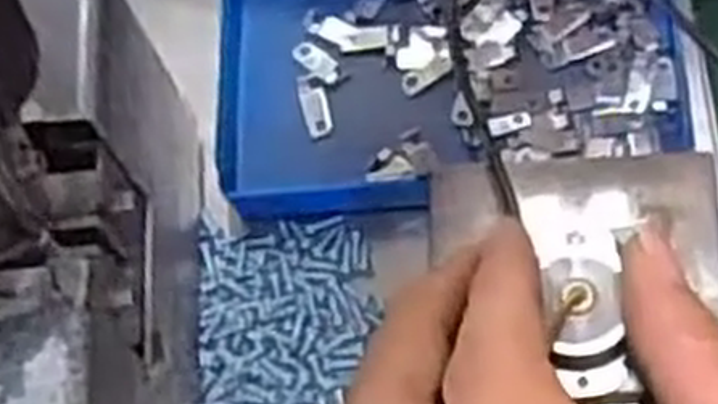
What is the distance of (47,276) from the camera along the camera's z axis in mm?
232

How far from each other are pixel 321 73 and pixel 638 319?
12.1 cm

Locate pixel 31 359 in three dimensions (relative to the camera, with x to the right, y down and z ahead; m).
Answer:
(-0.055, 0.027, 0.224)

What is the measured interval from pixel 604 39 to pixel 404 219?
2.70 inches

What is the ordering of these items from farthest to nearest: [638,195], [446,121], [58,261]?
[446,121] → [638,195] → [58,261]

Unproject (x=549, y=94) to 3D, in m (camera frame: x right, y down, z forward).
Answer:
(0.047, -0.027, 0.312)

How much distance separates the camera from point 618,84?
31.3 cm

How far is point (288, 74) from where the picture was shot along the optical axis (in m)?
0.330

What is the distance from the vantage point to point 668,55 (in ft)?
1.027

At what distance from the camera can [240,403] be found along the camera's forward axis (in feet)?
0.962

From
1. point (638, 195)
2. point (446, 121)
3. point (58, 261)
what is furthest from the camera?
point (446, 121)

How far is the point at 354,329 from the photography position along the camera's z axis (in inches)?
11.71

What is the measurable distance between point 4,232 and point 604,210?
124 millimetres

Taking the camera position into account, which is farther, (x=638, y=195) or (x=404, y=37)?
(x=404, y=37)

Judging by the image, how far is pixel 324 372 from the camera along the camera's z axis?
0.963ft

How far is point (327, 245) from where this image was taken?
0.309 m

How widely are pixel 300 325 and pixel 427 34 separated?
0.273ft

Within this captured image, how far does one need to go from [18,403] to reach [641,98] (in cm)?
16.7

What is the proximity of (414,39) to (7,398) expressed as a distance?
0.149 meters

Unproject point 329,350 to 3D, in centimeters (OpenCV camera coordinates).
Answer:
(-0.7, 3.4, 29.6)

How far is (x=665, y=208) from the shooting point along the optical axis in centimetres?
27.3

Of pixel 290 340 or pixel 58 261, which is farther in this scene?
pixel 290 340

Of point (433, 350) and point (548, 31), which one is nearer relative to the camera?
point (433, 350)
